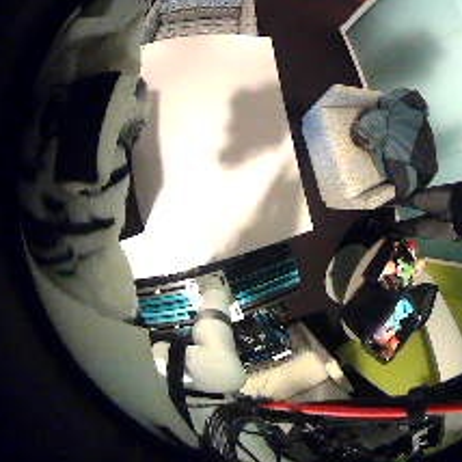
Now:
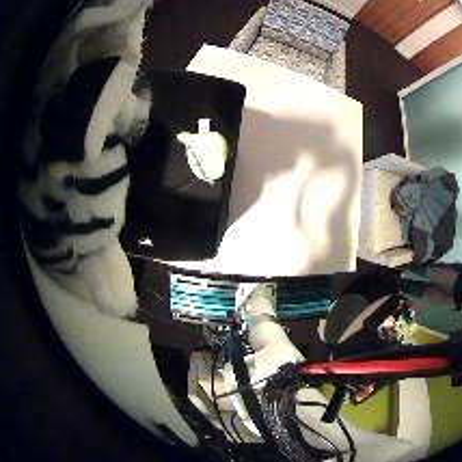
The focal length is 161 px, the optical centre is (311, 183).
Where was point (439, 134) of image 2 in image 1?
[393, 58]
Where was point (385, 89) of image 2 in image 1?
[322, 29]
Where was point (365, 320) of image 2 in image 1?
[364, 272]
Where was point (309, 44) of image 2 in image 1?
[213, 8]
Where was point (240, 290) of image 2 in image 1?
[188, 287]
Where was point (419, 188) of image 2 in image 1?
[382, 116]
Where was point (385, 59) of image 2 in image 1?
[317, 1]
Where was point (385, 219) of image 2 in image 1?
[351, 158]
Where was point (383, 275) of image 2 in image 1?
[375, 217]
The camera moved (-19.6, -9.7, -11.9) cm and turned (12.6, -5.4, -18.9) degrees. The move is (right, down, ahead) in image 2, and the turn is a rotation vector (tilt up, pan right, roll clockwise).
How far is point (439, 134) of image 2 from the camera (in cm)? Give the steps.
In image 1: (393, 58)
Lens distortion: too large to triangulate
Depth by eye ≈ 180.0 cm
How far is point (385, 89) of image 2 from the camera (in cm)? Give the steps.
In image 1: (322, 29)
Lens distortion: too large to triangulate
Depth by eye ≈ 236.8 cm
